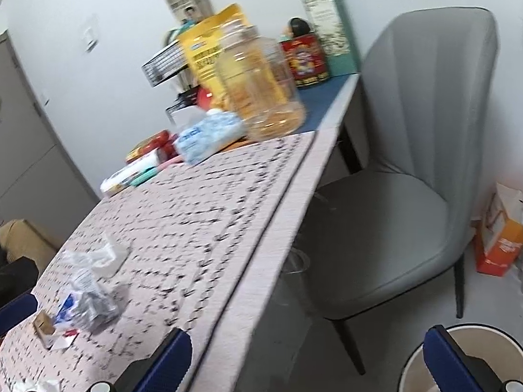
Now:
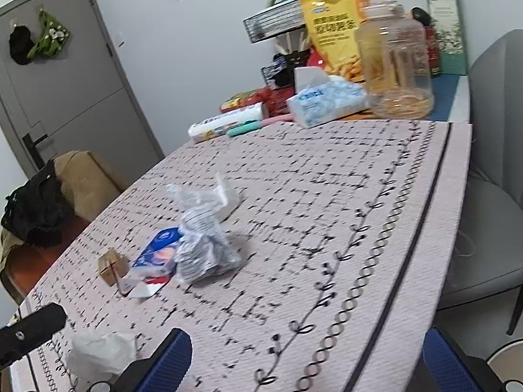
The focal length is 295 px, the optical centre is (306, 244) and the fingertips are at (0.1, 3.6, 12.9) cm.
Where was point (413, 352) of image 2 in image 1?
[228, 374]
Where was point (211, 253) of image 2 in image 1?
[91, 306]
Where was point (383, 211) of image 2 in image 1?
[227, 242]
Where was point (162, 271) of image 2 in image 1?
[72, 325]
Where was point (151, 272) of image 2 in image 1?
[66, 326]
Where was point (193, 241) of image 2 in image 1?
[77, 298]
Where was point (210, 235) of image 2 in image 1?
[89, 291]
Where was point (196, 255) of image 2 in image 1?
[83, 309]
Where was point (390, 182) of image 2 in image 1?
[240, 211]
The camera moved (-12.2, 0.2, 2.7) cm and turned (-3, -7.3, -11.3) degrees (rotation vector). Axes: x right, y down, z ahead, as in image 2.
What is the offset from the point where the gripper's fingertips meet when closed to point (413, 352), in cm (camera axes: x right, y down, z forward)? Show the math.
Match in image 1: (228, 374)
Lens distortion: too large to triangulate
Depth by eye ≈ 18.3 cm
Right of the camera ≈ 7.3 cm
Down from the camera ≈ 7.4 cm
From the fingertips = (right, down, depth) - fingertips = (7.3, 7.4, 18.3) - (0.1, 3.6, 12.9) = (7.2, 3.8, 5.4) cm
If I closed now, would that point be between the fingertips? no
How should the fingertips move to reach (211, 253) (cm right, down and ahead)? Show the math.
Match in image 1: (91, 306)
Lens distortion: too large to triangulate
Depth by eye ≈ 25.9 cm
Right of the camera ≈ -8.6 cm
Down from the camera ≈ 0.8 cm
From the fingertips = (right, down, depth) - fingertips = (-8.6, 0.8, 25.9) - (0.1, 3.6, 12.9) = (-8.7, -2.8, 13.0) cm
If I closed now, would that point be between the fingertips? no
